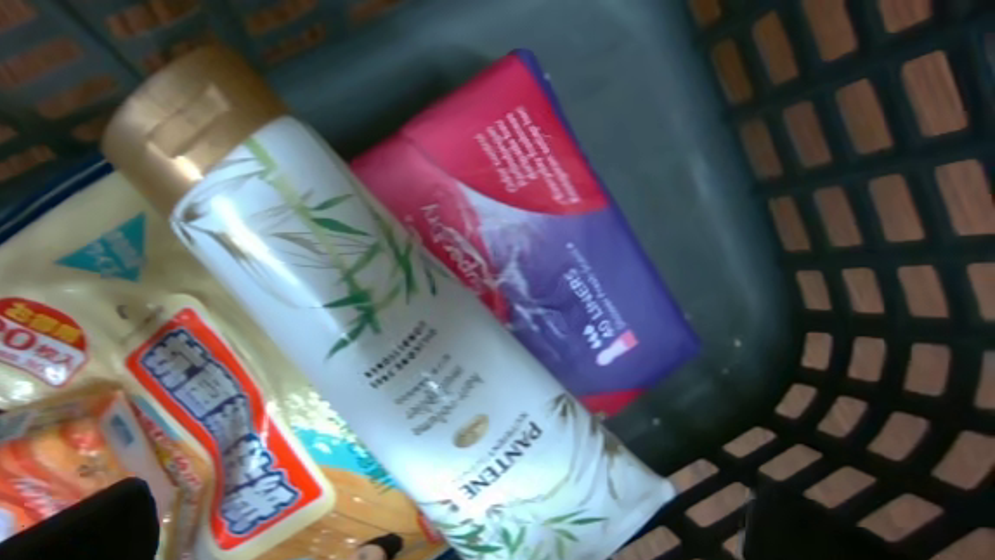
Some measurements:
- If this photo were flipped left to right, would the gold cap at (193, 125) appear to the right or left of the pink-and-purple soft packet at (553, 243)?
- Right
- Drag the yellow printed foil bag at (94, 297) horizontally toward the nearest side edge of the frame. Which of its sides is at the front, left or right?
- Left
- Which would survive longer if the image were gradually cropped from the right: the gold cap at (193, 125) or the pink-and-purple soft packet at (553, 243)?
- The gold cap
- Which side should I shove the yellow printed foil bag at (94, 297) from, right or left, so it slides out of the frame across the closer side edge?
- Right
